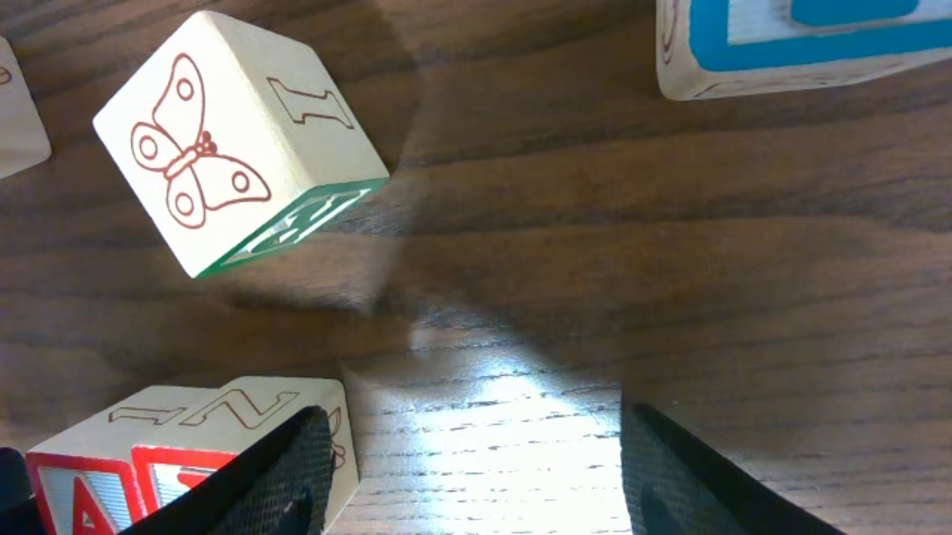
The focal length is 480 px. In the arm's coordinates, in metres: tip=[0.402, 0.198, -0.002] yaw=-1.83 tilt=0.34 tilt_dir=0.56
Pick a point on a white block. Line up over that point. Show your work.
White block: pixel (31, 135)
Where the gripper would land: (482, 416)
Offset right in the image: about -0.110 m
Offset up in the image: about 0.061 m
Image right, in the arm's axes = (cos(yaw), sin(yaw)) = (cos(-1.83), sin(-1.83)) = (-0.256, -0.967)
Image up, in the arm's axes = (-sin(yaw), cos(yaw)) = (0.967, -0.256)
Move = offset right * image right + offset up * image up = -0.110 * (-0.256, -0.967) + 0.061 * (0.967, -0.256) = (0.087, 0.091) m
New position = tip + move = (0.402, 0.198) + (0.087, 0.091) = (0.489, 0.289) m
Distance to move = sqrt(0.087^2 + 0.091^2) = 0.126 m
Lined up before the move (within 0.02 m)? 0.126 >= 0.02, so no
